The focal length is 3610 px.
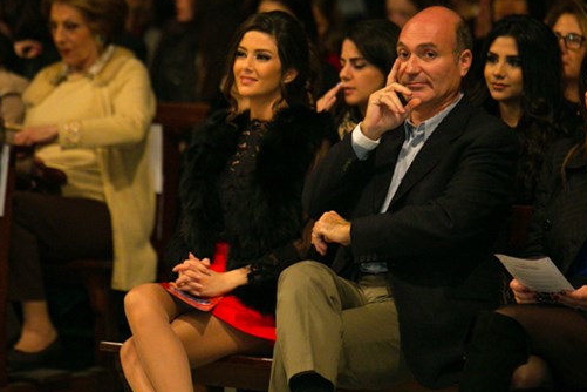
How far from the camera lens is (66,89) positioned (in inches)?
550

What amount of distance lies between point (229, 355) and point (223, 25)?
5.49 metres

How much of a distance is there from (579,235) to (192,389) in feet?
3.80

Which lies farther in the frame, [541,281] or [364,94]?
[364,94]

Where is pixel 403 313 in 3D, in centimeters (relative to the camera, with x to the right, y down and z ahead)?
(30, 32, 980)

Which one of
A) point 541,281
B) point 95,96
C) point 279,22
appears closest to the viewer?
point 541,281

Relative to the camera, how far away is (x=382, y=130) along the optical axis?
1002 cm

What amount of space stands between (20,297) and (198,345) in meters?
2.85

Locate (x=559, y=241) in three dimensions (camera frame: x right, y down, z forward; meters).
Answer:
(0.73, 0.12, 9.84)

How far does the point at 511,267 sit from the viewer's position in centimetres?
936

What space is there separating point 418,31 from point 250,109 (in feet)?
3.37

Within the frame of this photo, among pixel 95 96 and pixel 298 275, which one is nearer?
pixel 298 275

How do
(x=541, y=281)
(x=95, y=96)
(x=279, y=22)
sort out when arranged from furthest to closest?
(x=95, y=96)
(x=279, y=22)
(x=541, y=281)

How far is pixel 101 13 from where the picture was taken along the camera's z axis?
45.6 ft

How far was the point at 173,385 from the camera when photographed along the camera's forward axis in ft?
32.5

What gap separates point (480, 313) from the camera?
9.50 meters

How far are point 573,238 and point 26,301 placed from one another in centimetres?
382

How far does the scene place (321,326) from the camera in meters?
9.59

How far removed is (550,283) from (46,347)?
14.3 feet

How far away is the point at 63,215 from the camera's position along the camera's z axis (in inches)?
522

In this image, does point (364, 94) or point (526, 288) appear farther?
point (364, 94)

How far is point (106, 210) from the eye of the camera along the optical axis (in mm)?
13482

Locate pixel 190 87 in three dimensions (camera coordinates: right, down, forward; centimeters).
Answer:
(-46, -49, 1625)
